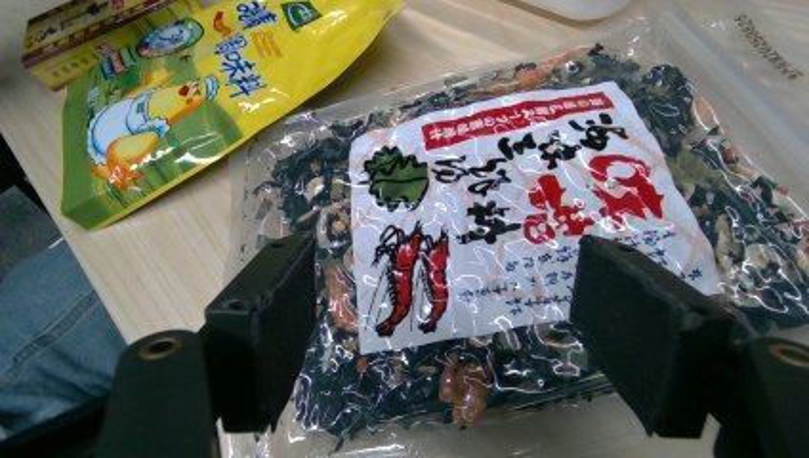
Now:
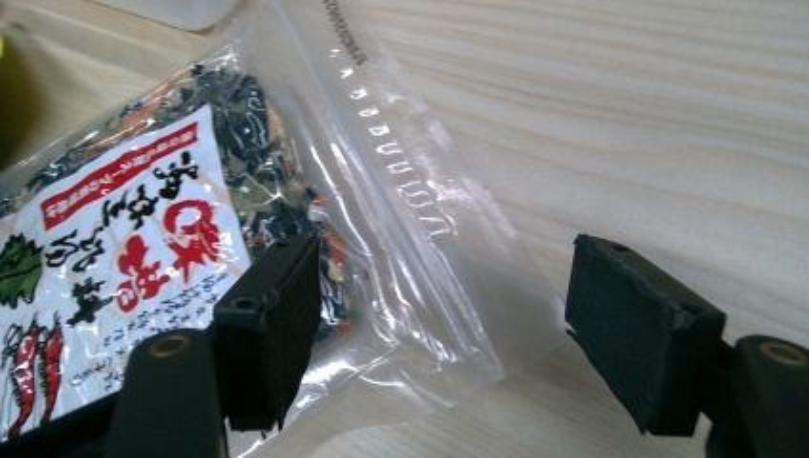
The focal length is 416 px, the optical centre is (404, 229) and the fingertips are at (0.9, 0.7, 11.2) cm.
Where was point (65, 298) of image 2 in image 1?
[458, 215]
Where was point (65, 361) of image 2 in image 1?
[452, 274]
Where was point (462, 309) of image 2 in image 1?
out of view
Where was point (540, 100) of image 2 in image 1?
out of view
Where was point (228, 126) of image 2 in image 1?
[645, 103]
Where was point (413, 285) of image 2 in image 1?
out of view
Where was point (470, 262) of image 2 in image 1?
out of view
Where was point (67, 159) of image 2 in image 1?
[447, 95]
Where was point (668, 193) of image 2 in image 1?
out of view
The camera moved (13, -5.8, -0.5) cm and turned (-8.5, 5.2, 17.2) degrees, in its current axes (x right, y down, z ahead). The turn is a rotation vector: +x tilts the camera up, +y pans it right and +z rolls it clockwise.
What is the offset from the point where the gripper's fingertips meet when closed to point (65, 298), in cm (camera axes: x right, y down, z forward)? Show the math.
Same point in image 1: (458, 215)
Lens distortion: small
Corrected for the turn = (458, 215) rotated by (8.5, -5.2, -17.2) degrees = (405, 144)
Disparity in x = 405 - 65 = 340 px
Pixels from centre = 405 - 404 = 1 px
Depth = (focal length * move right - pixels from centre * move ahead) / disparity = (416 * 13 - 1 * (-0.5)) / 340 = (5408 - (-0.5)) / 340 = 5408.5 / 340 = 15.9 cm
Right of the camera: about -13.1 cm
Down from the camera: about 2.7 cm
Offset = (right, down, depth) - fingertips = (-13.1, 2.7, 15.9) - (0.9, 0.7, 11.2) = (-14.0, 2.0, 4.7) cm
Between the fingers? no
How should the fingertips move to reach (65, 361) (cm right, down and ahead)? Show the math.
Same point in image 1: (452, 274)
Lens distortion: small
Corrected for the turn = (452, 274) rotated by (8.5, -5.2, -17.2) degrees = (416, 202)
Disparity in x = 416 - 65 = 351 px
Pixels from centre = 416 - 404 = 12 px
Depth = (focal length * move right - pixels from centre * move ahead) / disparity = (416 * 13 - 12 * (-0.5)) / 351 = (5408 - (-6)) / 351 = 5414 / 351 = 15.4 cm
Right of the camera: about -12.7 cm
Down from the camera: about 5.0 cm
Offset = (right, down, depth) - fingertips = (-12.7, 5.0, 15.4) - (0.9, 0.7, 11.2) = (-13.6, 4.3, 4.2) cm
Between the fingers? no
